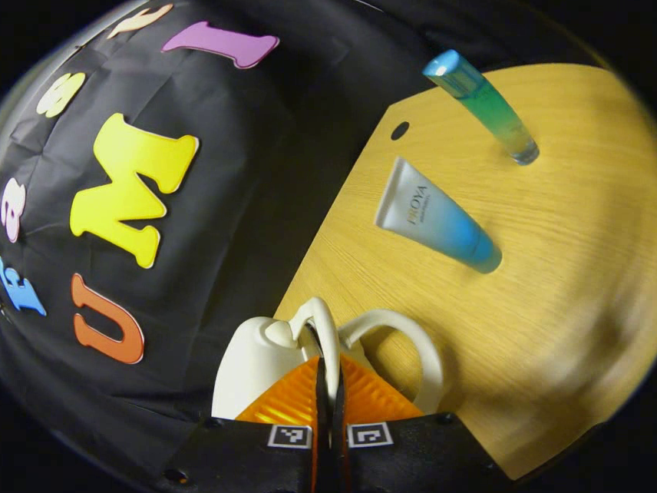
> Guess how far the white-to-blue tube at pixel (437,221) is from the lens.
13.9 centimeters or so.
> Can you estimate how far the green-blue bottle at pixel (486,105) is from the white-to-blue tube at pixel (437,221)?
About 13.6 centimeters, straight-line.
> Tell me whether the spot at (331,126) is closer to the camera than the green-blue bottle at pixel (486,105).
nope
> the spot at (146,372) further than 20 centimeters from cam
yep
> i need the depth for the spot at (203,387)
Roughly 56.9 centimeters.
